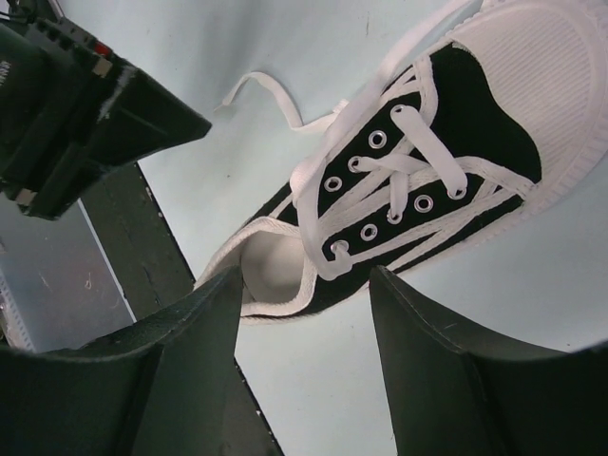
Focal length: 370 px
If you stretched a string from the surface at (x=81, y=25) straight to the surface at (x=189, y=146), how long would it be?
About 20.2 centimeters apart.
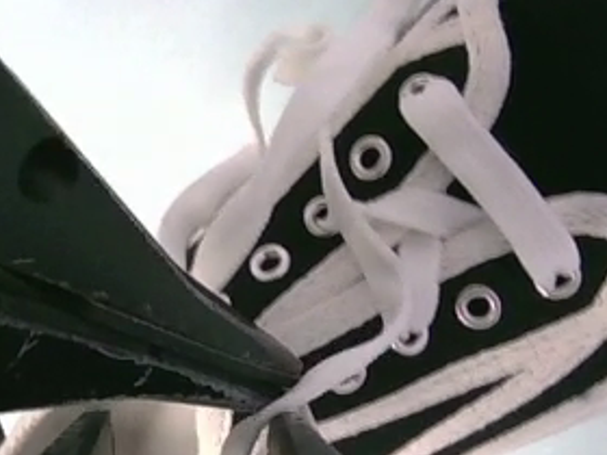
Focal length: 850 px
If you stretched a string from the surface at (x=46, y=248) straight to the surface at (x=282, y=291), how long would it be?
About 8.5 centimeters apart.
